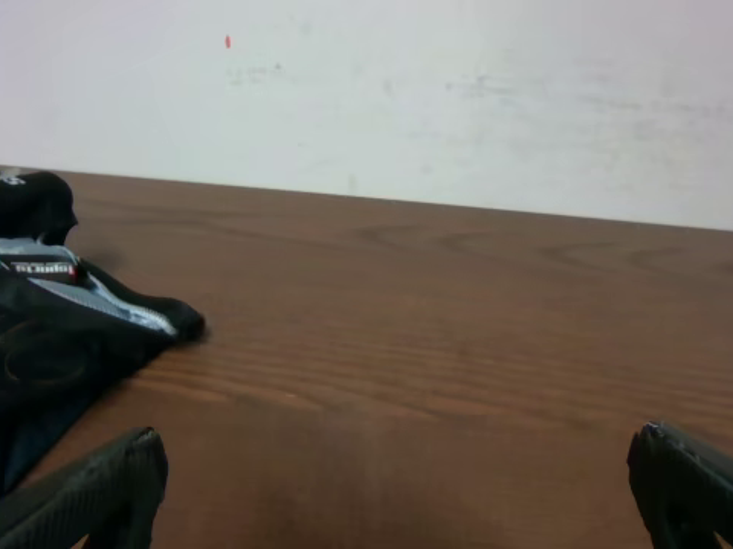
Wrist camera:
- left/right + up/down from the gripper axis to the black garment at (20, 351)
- 19.6cm to the left, 7.5cm down
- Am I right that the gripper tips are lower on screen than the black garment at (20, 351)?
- Yes
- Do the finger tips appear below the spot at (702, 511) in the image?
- No
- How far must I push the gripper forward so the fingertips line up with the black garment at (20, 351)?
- Approximately 13.9cm
